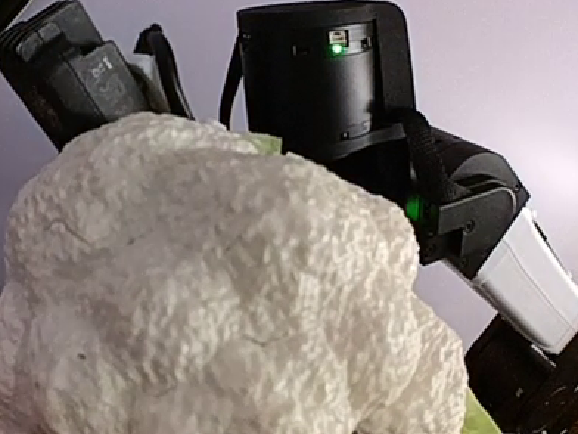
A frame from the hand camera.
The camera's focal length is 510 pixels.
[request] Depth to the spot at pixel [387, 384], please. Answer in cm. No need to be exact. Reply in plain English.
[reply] The spot at pixel [387, 384] is at a depth of 8 centimetres.
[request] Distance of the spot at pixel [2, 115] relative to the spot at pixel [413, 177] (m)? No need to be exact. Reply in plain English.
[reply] The estimated distance from the spot at pixel [2, 115] to the spot at pixel [413, 177] is 0.58 metres.
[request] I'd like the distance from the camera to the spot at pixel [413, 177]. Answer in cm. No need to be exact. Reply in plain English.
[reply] In camera coordinates, the spot at pixel [413, 177] has a depth of 22 centimetres.
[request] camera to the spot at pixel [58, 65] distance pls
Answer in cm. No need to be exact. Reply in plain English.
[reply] The camera is separated from the spot at pixel [58, 65] by 11 centimetres.
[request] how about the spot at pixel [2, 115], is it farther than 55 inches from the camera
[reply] No.
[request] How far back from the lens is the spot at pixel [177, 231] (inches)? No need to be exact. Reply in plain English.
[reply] The spot at pixel [177, 231] has a depth from the camera of 3 inches.
